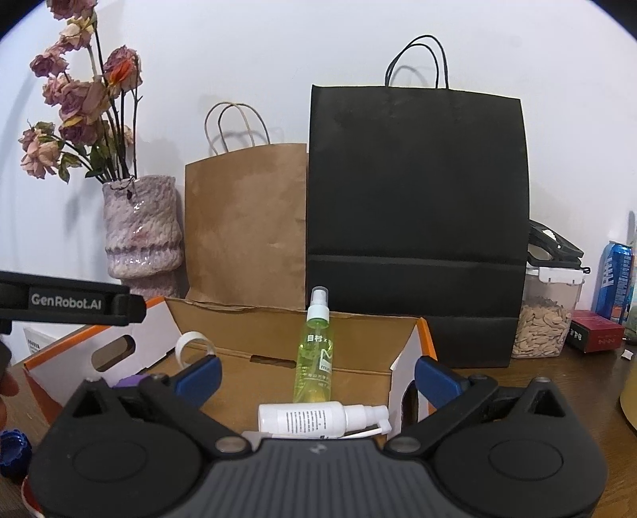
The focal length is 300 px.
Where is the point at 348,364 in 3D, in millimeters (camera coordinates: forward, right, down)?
(322, 32, 86)

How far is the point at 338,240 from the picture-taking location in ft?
1.040

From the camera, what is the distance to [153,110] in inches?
16.54

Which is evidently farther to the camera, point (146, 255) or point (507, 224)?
point (146, 255)

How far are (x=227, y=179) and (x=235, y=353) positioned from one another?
0.774 feet

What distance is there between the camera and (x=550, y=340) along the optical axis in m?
0.303

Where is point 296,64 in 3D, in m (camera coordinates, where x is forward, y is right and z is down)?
(0.363, -0.037, -0.348)

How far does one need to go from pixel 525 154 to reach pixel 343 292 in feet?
0.877

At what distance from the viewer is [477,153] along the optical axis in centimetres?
26.4

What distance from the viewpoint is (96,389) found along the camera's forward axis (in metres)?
0.065

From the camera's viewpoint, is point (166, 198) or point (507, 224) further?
point (166, 198)

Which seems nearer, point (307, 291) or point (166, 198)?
point (307, 291)

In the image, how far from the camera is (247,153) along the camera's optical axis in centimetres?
36.4

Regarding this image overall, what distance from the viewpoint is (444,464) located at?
4.7 centimetres

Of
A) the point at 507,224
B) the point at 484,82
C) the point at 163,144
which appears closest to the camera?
the point at 507,224

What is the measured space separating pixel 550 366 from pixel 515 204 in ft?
0.699

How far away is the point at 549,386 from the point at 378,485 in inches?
2.74

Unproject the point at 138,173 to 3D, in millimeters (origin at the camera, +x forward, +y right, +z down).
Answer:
(458, -346, -219)

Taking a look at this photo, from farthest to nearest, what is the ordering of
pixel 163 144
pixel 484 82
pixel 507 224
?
pixel 163 144
pixel 484 82
pixel 507 224

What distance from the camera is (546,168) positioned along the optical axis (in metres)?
0.335

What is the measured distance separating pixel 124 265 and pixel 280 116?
320 mm

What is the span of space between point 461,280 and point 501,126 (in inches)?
7.28

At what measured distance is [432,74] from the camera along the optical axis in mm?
334
